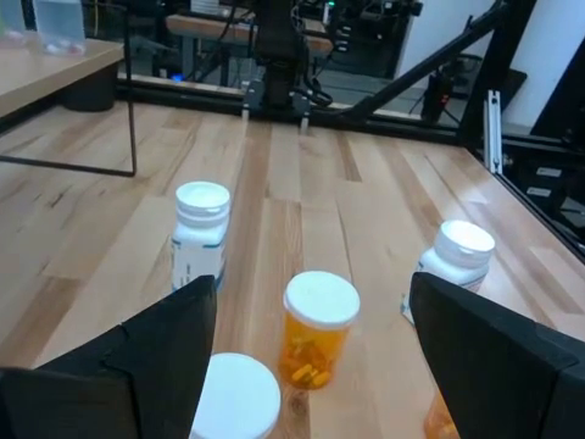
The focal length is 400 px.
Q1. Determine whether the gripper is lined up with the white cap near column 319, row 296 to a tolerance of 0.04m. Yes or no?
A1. No.

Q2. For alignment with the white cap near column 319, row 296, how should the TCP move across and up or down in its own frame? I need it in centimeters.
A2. 1.5cm to the right, 6.4cm down.

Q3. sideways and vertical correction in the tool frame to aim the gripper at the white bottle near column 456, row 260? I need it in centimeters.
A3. 11.6cm to the right, 6.3cm down.

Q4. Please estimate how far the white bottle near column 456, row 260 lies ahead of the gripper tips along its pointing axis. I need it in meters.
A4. 0.156m.

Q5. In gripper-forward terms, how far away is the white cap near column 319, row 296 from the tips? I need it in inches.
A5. 4.2in.

